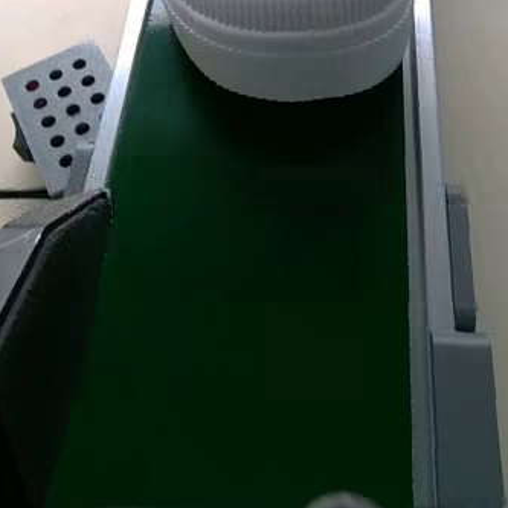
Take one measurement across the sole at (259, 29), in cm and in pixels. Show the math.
True size ≈ 6.0 cm
Endpoints: (175, 31), (410, 26)
Apparent size = sqrt((410 - 175)^2 + (31 - 26)^2) = 235 px
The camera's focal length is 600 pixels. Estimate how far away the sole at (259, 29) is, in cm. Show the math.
Distance from the camera = focal length * true size / apparent size = 600 * 6.0 / 235 = 15.3 cm
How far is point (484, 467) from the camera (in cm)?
11.3
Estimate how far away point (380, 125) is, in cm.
15.7
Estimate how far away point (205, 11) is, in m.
0.148
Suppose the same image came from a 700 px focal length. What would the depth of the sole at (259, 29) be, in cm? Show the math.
Distance from the camera = focal length * true size / apparent size = 700 * 6.0 / 235 = 17.9 cm
